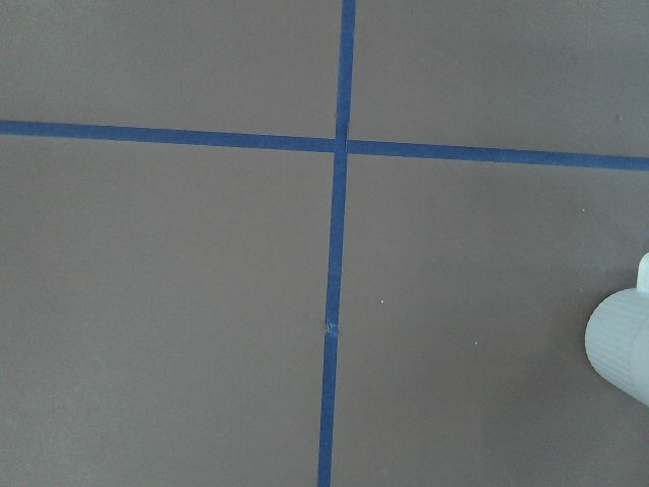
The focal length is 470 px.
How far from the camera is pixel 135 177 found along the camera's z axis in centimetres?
33.6

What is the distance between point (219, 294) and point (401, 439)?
6.89 inches

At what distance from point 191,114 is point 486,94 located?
213 millimetres

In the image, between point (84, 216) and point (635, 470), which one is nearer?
point (84, 216)

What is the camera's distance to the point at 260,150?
0.34 m

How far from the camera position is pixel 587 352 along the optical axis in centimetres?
35.3

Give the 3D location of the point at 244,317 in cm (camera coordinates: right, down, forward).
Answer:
(-5.9, 5.2, 34.6)

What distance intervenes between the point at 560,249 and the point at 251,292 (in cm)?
23.2

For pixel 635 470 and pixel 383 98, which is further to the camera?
pixel 635 470

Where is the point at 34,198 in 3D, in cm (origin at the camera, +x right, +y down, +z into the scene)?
(-20.6, -3.4, 33.4)

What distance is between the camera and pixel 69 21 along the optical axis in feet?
1.07

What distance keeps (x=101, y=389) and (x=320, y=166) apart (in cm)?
22.8

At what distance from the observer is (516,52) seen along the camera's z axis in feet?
1.12

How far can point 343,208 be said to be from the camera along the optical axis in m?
0.34

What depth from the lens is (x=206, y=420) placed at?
13.75 inches

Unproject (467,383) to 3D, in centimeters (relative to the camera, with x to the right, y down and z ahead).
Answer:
(10.8, 10.3, 35.6)

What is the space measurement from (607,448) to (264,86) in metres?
0.38

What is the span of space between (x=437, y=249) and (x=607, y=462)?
0.22 m

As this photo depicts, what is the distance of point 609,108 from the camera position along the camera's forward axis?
34.7cm

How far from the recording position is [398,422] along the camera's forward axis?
0.36 m
